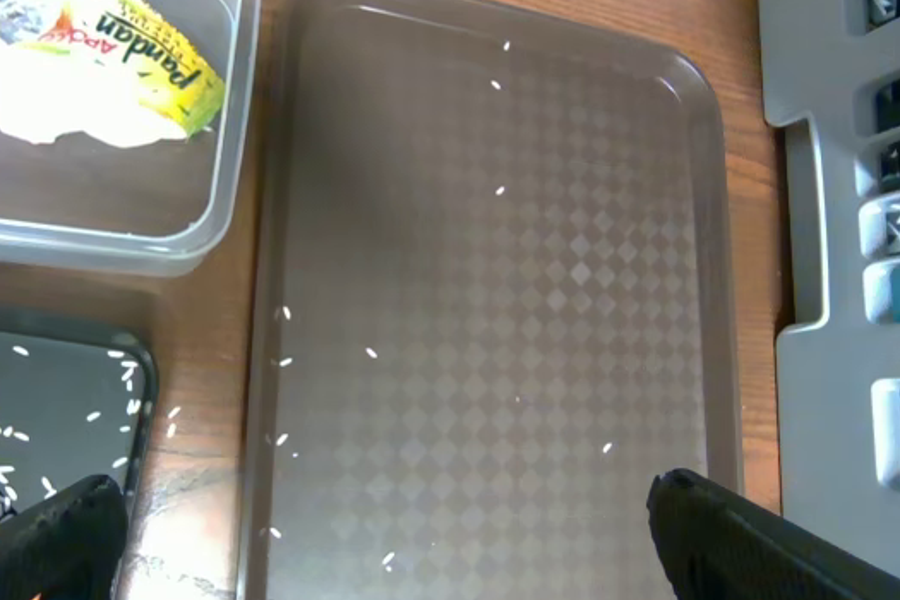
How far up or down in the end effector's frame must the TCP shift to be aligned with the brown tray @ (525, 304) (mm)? Down 73 millimeters.
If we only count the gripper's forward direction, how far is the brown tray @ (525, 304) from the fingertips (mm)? About 226 millimeters.
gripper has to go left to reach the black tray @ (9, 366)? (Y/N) Y.
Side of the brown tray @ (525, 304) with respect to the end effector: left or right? Right.
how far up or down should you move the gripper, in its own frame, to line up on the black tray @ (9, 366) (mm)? Down 62 millimeters.
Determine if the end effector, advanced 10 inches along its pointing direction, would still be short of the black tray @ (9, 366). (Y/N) N.
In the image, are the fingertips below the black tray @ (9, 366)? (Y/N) Y.
